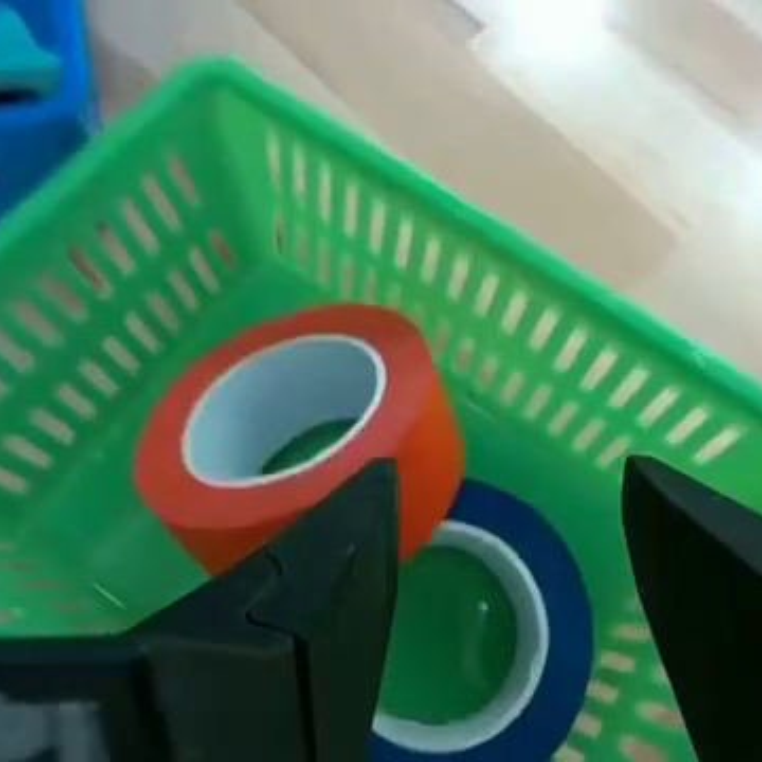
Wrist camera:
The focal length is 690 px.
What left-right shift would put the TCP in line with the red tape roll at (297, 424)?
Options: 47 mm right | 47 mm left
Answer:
47 mm left
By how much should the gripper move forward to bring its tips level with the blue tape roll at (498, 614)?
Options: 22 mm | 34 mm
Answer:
34 mm
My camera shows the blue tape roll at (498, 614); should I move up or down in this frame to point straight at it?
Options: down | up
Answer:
down
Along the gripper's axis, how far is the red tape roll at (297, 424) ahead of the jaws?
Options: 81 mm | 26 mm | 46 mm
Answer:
46 mm
